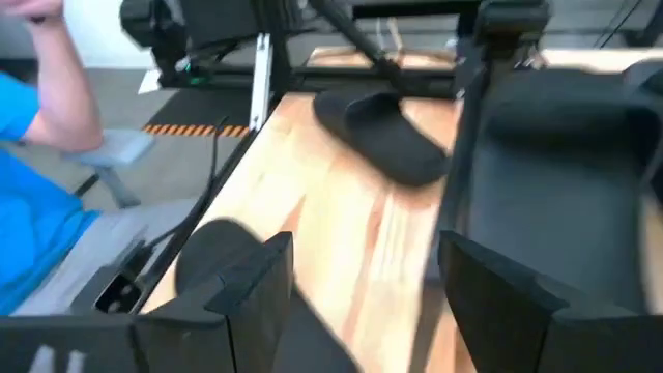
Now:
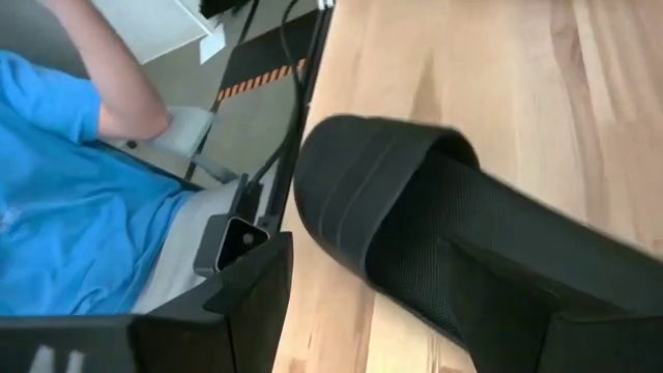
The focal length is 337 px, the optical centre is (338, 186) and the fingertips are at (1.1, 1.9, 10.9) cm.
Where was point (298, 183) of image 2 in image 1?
[180, 260]
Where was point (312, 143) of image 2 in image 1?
[201, 233]
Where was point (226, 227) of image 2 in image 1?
[112, 279]
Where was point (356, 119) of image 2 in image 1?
[236, 229]
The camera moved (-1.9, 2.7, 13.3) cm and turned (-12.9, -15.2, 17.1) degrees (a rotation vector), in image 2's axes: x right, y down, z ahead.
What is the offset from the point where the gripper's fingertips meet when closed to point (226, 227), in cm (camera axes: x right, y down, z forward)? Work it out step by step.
Match in image 1: (112, 279)
Lens distortion: small, but the point shifts too little to triangulate reliably
Depth ~ 24.3 cm
Right of the camera = (x - centre x) * depth / focal length = (226 - 338) * 24.3 / 337 = -8.1 cm
Down from the camera = (y - centre y) * depth / focal length = (227 - 186) * 24.3 / 337 = 3.0 cm
Offset = (right, down, depth) - fingertips = (-8.1, 3.0, 24.3) - (1.1, 1.9, 10.9) = (-9.2, 1.1, 13.4) cm
Between the fingers? no
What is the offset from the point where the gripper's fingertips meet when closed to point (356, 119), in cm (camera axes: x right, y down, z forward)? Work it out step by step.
Match in image 1: (236, 229)
Lens distortion: small
Without the rotation = (236, 229) rotated by (12.9, 15.2, -17.1) degrees = (333, 167)
Parallax in y = 167 - 119 = 48 px
Pixels from centre = 167 - 186 = -19 px
Depth = (focal length * move down - pixels from centre * move ahead) / parallax = (337 * 2.7 - (-19) * 13.3) / 48 = (909.9 - (-252.7)) / 48 = 1162.6 / 48 = 24.2 cm
Right of the camera = (x - centre x) * depth / focal length = (356 - 338) * 24.2 / 337 = 1.3 cm
Down from the camera = (y - centre y) * depth / focal length = (119 - 186) * 24.2 / 337 = -4.8 cm
Offset = (right, down, depth) - fingertips = (1.3, -4.8, 24.2) - (1.1, 1.9, 10.9) = (0.2, -6.7, 13.3) cm
Between the fingers? no
